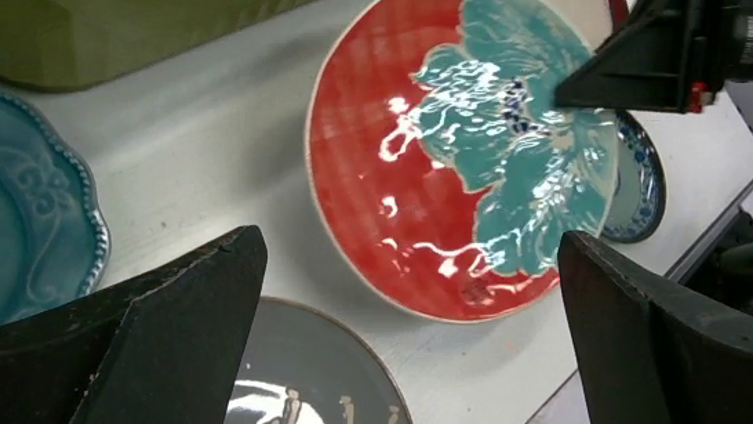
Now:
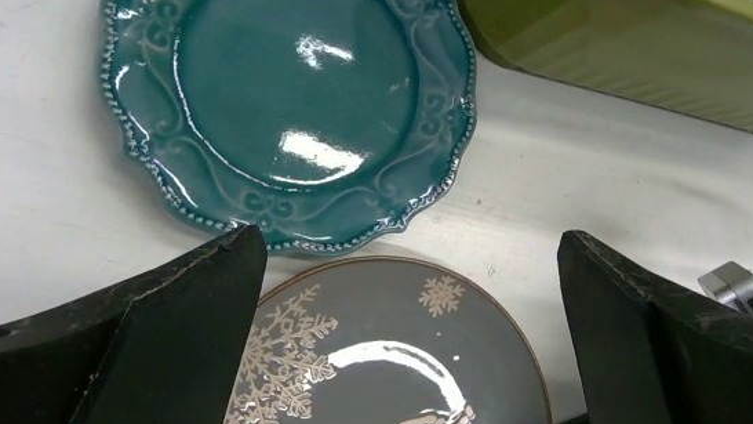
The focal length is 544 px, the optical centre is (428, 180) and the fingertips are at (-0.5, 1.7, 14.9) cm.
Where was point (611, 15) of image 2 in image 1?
out of view
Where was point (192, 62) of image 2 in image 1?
out of view
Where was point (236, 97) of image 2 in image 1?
out of view
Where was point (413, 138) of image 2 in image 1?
[36, 227]
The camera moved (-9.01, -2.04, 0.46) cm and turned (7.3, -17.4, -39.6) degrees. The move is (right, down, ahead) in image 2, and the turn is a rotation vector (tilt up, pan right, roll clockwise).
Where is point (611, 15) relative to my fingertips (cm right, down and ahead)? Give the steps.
Match in image 1: out of view, so can't triangulate
Depth by eye ≈ 25.2 cm
Right of the camera = (x - centre x) · depth / focal length = (611 - 428) · 25.2 / 544 = 8.5 cm
Down from the camera = (y - centre y) · depth / focal length = (15 - 180) · 25.2 / 544 = -7.6 cm
Offset = (right, down, depth) - fingertips = (8.5, -7.6, 25.2) - (-0.5, 1.7, 14.9) = (9.0, -9.3, 10.3) cm
Between the fingers? no
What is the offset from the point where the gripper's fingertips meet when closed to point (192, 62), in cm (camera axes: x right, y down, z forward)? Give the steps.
Match in image 1: out of view, so can't triangulate
Depth by eye ≈ 28.5 cm
Right of the camera = (x - centre x) · depth / focal length = (192 - 428) · 28.5 / 544 = -12.4 cm
Down from the camera = (y - centre y) · depth / focal length = (62 - 180) · 28.5 / 544 = -6.2 cm
Offset = (right, down, depth) - fingertips = (-12.4, -6.2, 28.5) - (-0.5, 1.7, 14.9) = (-11.9, -7.9, 13.6) cm
Between the fingers? no
